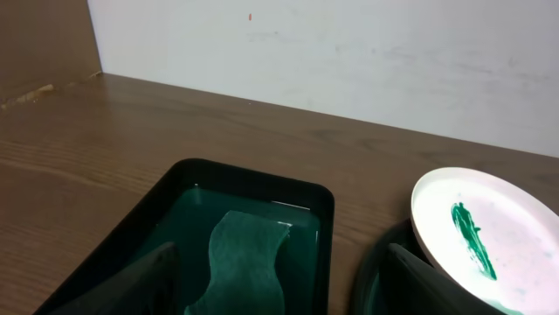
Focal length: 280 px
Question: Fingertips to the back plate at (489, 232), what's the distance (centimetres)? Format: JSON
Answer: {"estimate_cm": 32}

